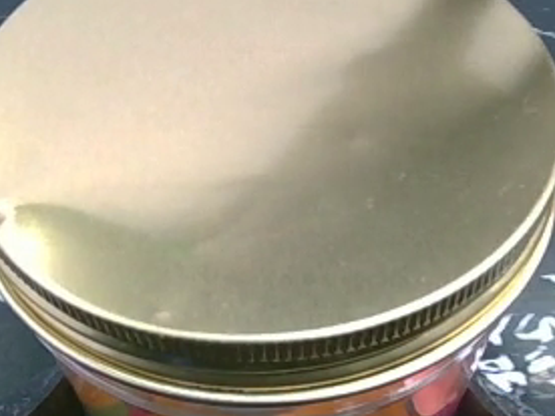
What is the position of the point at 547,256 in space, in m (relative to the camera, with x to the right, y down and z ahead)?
(0.060, 0.011, 0.172)

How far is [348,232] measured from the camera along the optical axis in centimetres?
9.2

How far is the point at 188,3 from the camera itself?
0.390 ft

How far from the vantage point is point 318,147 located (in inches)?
3.94

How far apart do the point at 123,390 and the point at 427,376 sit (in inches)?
1.51

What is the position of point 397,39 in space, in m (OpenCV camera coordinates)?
(0.017, -0.023, 0.112)

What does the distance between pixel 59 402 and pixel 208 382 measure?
0.050 metres

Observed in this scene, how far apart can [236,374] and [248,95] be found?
38 millimetres

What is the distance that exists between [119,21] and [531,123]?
6.0cm

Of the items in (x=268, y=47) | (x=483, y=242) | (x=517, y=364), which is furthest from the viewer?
(x=517, y=364)

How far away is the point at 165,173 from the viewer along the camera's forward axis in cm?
9.8

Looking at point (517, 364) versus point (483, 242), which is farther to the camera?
point (517, 364)

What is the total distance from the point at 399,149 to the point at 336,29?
0.078 feet

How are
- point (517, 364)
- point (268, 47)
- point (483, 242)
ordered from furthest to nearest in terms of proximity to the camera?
point (517, 364) > point (268, 47) > point (483, 242)

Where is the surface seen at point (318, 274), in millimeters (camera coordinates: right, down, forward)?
(5, 8, 89)

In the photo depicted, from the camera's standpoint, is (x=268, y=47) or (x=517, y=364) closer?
(x=268, y=47)

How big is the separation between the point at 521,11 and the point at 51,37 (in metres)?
0.149

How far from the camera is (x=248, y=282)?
88 mm

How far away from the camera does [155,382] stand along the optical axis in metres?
0.091

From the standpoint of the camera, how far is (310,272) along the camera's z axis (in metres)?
0.089

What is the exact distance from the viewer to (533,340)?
0.159 m

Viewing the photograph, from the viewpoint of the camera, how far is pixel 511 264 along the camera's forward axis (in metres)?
0.095
